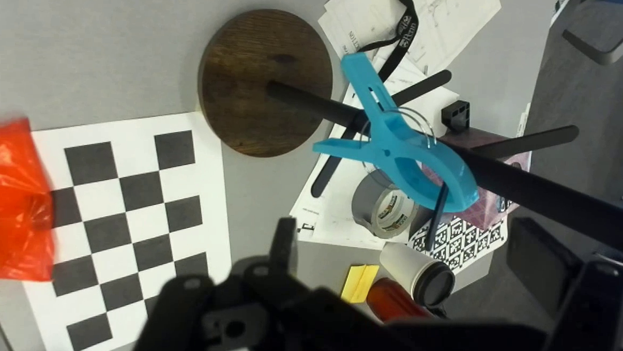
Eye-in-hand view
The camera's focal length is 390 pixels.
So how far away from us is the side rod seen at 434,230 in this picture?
21.6 cm

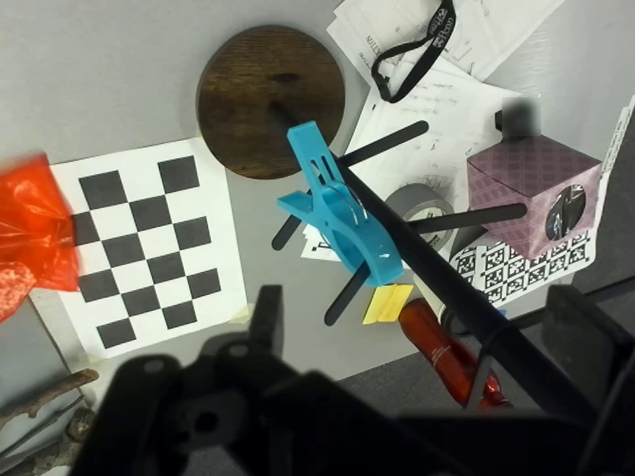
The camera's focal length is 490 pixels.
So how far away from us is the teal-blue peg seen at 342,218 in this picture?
31.8 cm

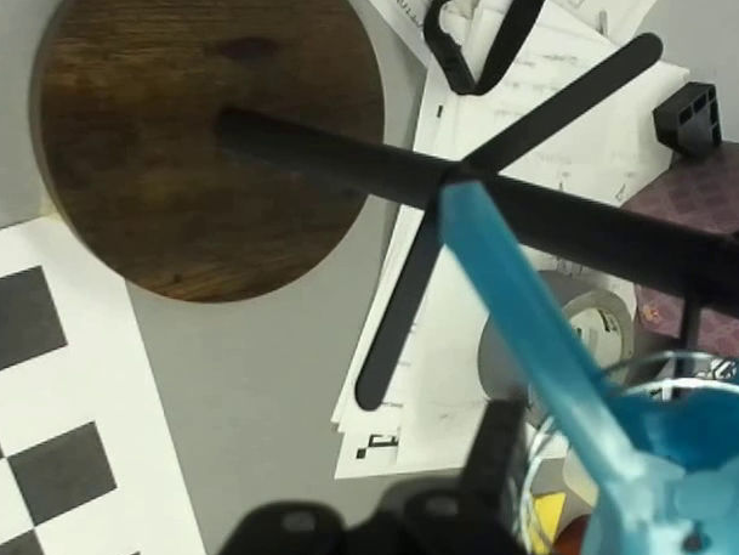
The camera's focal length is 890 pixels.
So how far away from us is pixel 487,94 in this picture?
51.9 cm

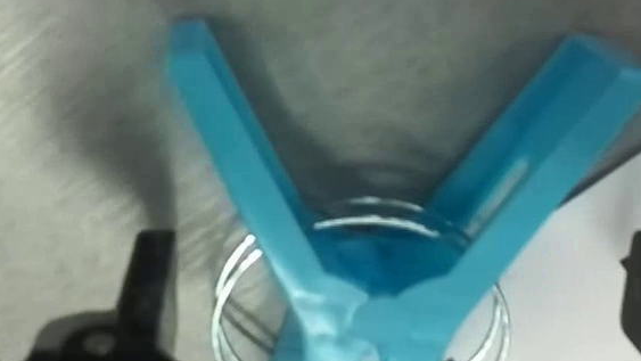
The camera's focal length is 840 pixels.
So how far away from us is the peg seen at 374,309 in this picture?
15.3 cm

